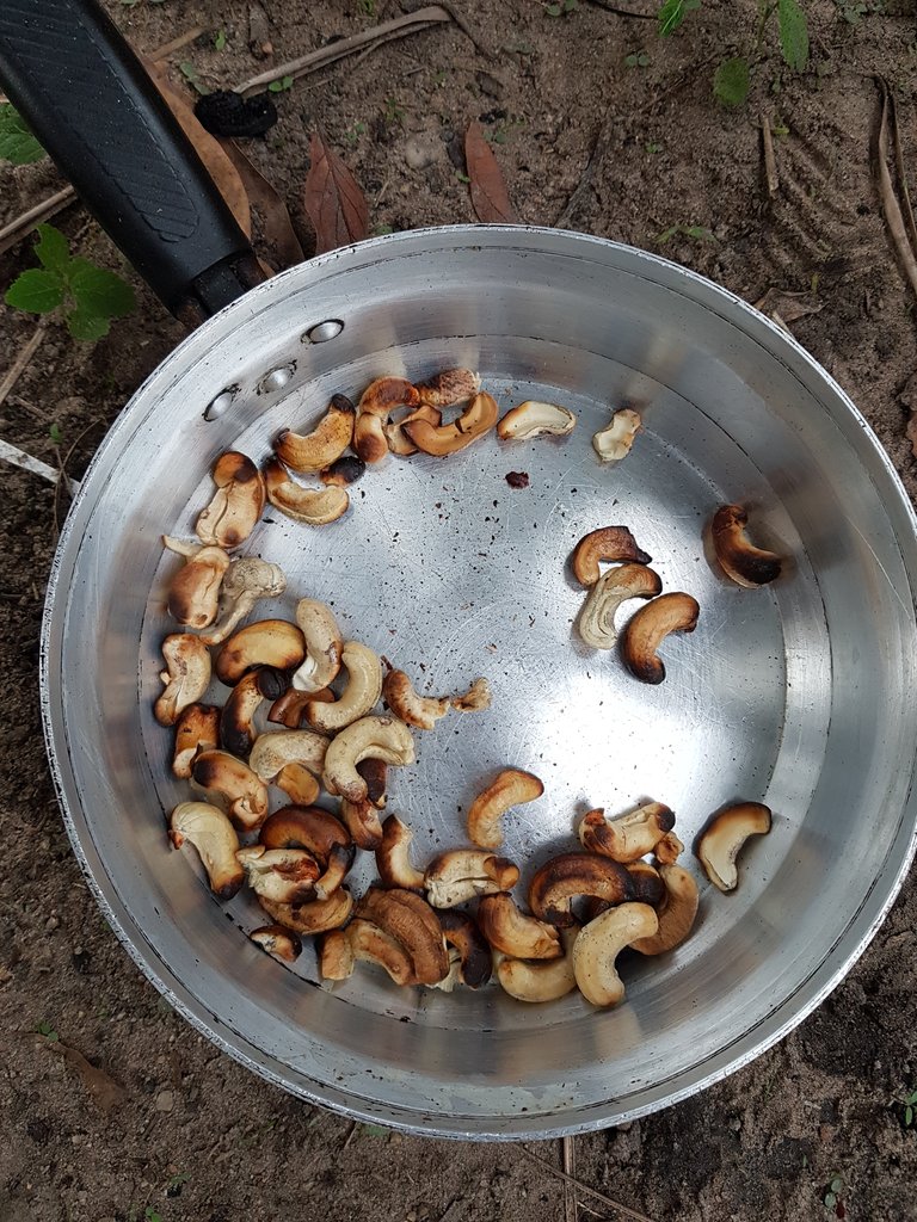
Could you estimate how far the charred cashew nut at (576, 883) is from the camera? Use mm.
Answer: approx. 341 millimetres
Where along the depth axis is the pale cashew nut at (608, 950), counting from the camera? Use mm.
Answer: approx. 339 millimetres
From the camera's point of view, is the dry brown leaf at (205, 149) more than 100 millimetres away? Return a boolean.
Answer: true
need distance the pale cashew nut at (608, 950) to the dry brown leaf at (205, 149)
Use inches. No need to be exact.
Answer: approx. 10 inches
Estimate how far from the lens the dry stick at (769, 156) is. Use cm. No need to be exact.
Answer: approx. 38 centimetres
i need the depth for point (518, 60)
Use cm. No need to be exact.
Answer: approx. 37 centimetres
